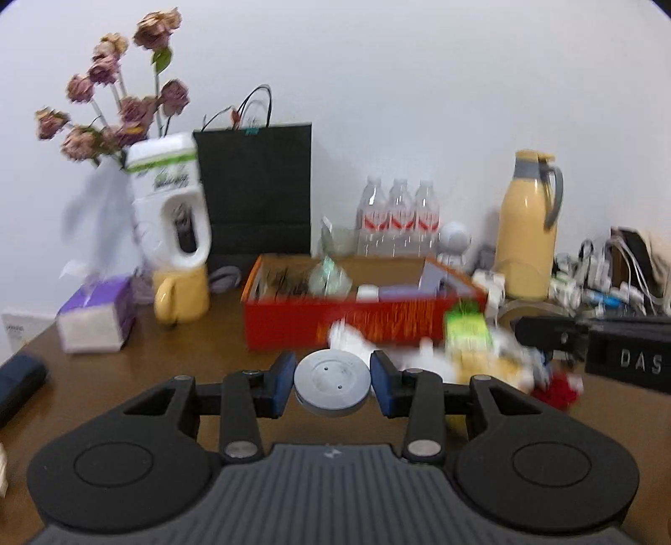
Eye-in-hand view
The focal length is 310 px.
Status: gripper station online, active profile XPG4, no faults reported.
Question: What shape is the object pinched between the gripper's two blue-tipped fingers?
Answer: Round

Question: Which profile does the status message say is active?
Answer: XPG4

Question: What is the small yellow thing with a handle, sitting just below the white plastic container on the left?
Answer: Mug

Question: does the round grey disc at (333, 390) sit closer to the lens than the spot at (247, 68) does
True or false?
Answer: true

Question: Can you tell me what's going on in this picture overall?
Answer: A black gripper is holding a pale round disc in front of a cluttered brown table against a white wall. On the table are a red open box, three clear bottles, a tall yellow jug, a yellow mug, a tissue box and a black paper bag. Dried-looking pink flowers stand in a white plastic container on the left, and cables are piled up on the right.

